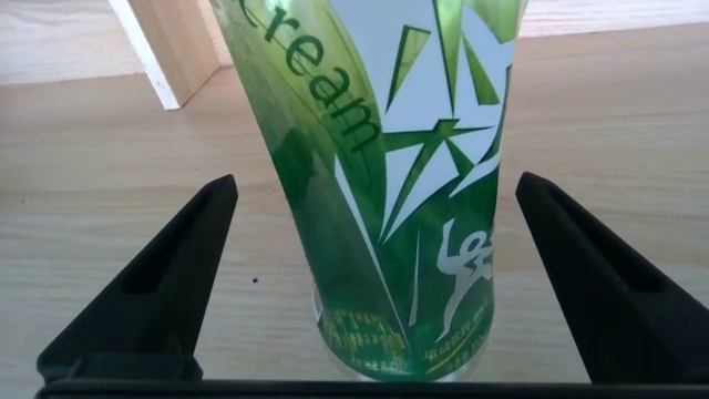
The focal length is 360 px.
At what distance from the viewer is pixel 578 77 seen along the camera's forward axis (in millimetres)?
317

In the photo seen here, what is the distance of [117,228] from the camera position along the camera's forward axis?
0.837ft

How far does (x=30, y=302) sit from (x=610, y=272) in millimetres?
291

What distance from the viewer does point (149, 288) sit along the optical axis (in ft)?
0.254

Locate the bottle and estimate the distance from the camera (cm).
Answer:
[388, 200], 7.9 cm

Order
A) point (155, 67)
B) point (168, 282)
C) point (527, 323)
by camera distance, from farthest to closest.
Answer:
1. point (155, 67)
2. point (527, 323)
3. point (168, 282)

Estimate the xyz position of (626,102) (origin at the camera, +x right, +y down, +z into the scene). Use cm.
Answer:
(21.2, -7.7, 27.8)

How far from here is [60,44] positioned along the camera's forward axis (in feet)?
1.495

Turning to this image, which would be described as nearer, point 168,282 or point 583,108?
point 168,282

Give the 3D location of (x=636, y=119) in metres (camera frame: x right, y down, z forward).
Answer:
(0.206, -0.060, 0.262)

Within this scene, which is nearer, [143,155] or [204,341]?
[204,341]

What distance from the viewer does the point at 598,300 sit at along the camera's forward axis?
3.20 inches

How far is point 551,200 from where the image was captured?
0.104 metres

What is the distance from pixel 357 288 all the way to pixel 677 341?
0.224ft

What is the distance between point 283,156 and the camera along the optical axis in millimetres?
82

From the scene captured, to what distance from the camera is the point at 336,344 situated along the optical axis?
12.9 cm

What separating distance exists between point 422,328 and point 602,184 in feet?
0.584
